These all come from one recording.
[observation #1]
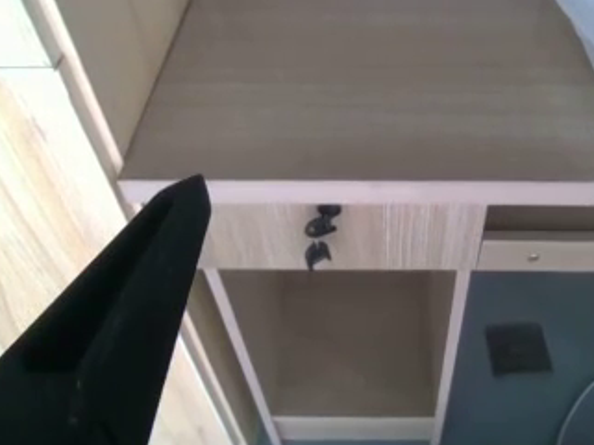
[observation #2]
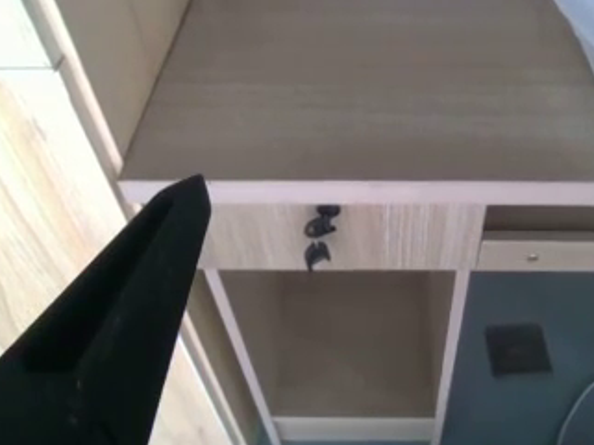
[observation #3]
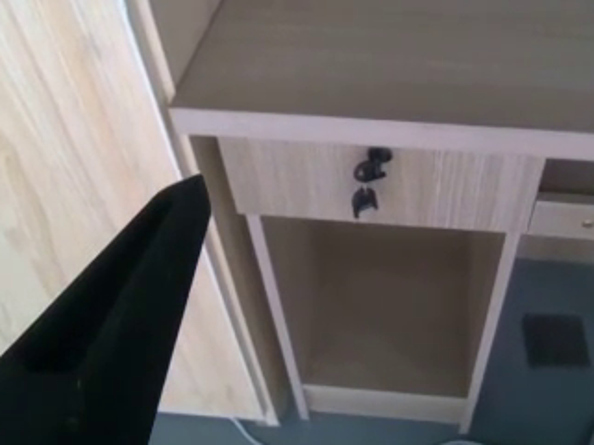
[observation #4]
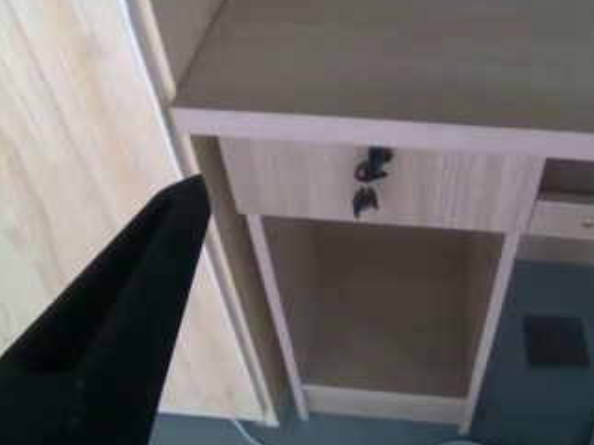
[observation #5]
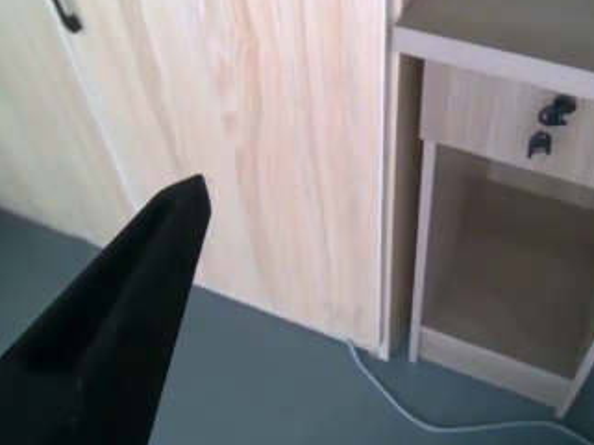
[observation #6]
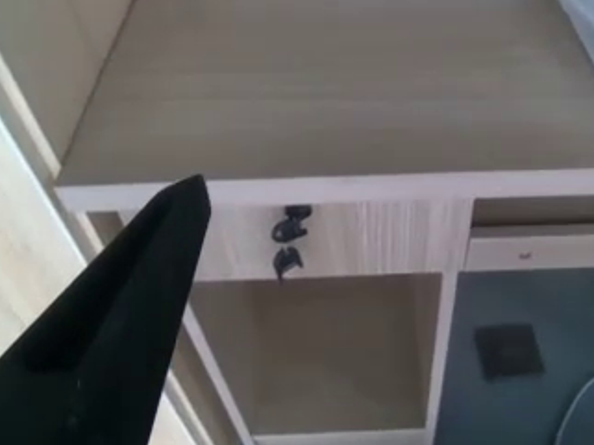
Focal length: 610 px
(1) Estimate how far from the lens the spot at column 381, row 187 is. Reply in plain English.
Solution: It's roughly 0.461 m from the lens.
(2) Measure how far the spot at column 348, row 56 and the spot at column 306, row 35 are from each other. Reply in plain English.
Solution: ~0.053 m
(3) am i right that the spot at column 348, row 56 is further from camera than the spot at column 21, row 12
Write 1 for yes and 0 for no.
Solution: 1
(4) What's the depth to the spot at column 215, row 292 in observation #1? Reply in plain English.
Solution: Roughly 0.709 m.
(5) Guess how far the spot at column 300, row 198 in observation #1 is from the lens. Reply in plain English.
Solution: The camera is 0.531 m from the spot at column 300, row 198 in observation #1.
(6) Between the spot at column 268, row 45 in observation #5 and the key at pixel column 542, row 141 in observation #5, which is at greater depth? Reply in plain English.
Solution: The spot at column 268, row 45 in observation #5 is the farther one.
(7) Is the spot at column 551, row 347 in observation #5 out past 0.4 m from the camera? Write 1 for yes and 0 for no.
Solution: 1
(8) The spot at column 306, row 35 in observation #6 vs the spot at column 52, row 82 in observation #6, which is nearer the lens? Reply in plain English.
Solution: The spot at column 52, row 82 in observation #6, by the look of it.
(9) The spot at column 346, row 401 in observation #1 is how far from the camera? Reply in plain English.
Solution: I'd say 0.998 m.
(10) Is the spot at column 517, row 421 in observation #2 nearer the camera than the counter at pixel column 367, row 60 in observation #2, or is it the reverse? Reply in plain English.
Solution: The counter at pixel column 367, row 60 in observation #2 is nearer the lens.
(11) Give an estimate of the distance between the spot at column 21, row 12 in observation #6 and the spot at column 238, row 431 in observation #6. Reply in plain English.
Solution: Roughly 0.641 m in a straight line.
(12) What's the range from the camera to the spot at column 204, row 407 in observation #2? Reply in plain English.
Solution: It's roughly 0.874 m from the lens.
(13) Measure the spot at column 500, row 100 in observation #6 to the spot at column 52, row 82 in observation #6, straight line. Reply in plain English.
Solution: Roughly 0.353 m.
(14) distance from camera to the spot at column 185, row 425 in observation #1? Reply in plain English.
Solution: Around 0.924 m.
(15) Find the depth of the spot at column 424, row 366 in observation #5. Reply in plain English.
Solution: Its depth is about 1.095 m.
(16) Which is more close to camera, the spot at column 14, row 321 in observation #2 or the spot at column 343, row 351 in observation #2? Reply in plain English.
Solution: The nearer one is the spot at column 14, row 321 in observation #2.
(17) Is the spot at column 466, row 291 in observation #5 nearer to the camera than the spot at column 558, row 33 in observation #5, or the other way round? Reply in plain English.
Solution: I'd say the spot at column 558, row 33 in observation #5.
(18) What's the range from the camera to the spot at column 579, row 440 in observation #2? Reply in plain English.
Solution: About 1.015 m from the camera.
